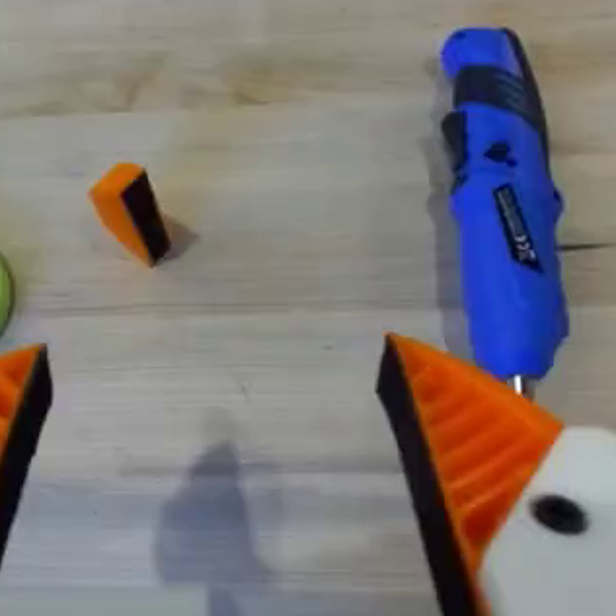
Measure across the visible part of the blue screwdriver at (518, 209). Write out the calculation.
Real size ≈ 5.4 cm
Edges: (456, 218), (563, 204)
Size in pixels = √((563 − 456)² + (218 − 204)²) = 108 px
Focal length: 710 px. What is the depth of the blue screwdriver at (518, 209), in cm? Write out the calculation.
Depth = focal length × real size ÷ size in pixels = 710 × 5.4 ÷ 108 = 35.5 cm
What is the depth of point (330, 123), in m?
0.437
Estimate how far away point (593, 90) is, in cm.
42.5
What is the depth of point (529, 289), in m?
0.346
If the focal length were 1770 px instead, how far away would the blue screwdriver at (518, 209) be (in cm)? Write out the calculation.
Depth = focal length × real size ÷ size in pixels = 1770 × 5.4 ÷ 108 = 88.5 cm
